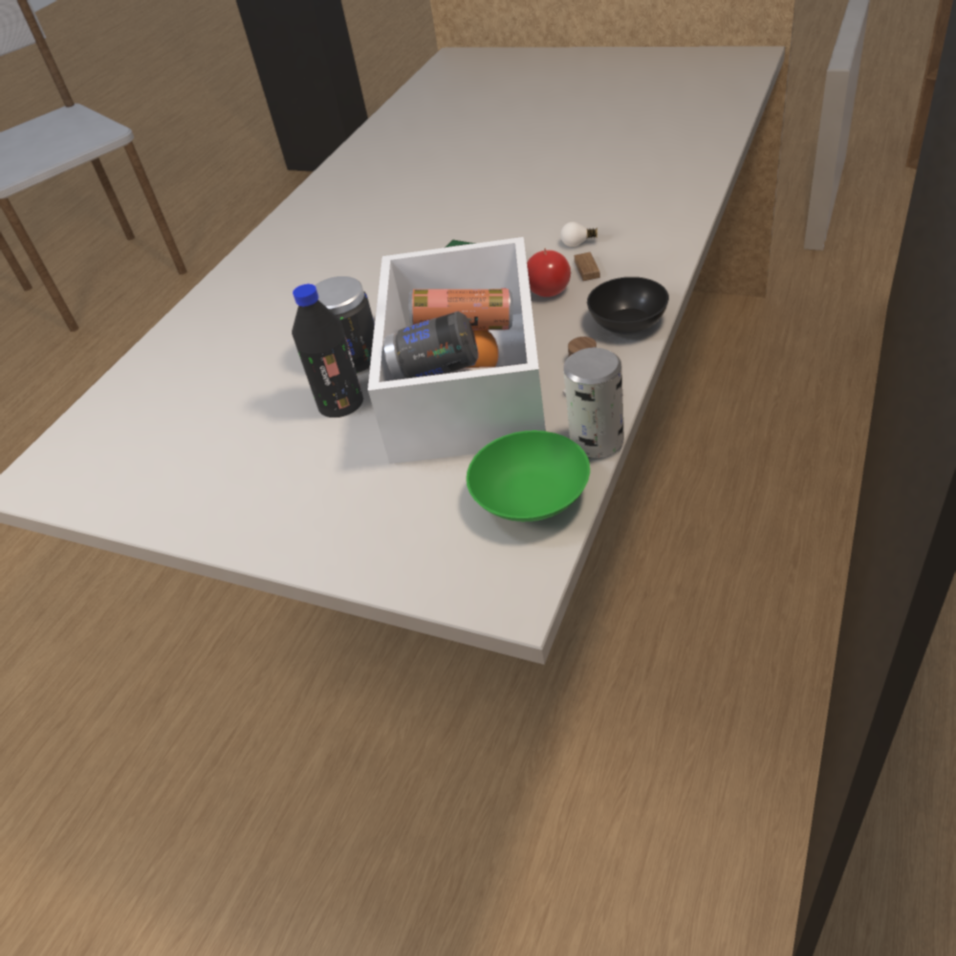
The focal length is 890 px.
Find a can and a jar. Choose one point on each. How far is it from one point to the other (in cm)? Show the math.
Can: at (467, 301), depth ~ 113.6 cm
Jar: at (431, 347), depth ~ 104.6 cm
Gap across the image ~ 8.4 cm
Depth gap = 113.6 - 104.6 = 9.0 cm
Distance = sqrt(gap across the image**2 + depth gap**2) = sqrt(8.4**2 + 9.0**2) = 12.3 cm
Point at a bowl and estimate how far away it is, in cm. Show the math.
Pixel: (627, 304)
Opposite edges: (587, 305), (666, 305)
Apparent span = 666 - 587 = 79 px
True span ~ 11.0 cm
Distance from the camera = focal length * true span / apparent span = 890 * 11.0 / 79 = 123.9 cm
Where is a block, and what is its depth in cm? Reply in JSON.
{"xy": [587, 266], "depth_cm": 135.0}
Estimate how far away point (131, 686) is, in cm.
170.5
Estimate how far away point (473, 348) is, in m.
1.068
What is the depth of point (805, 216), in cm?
255.8
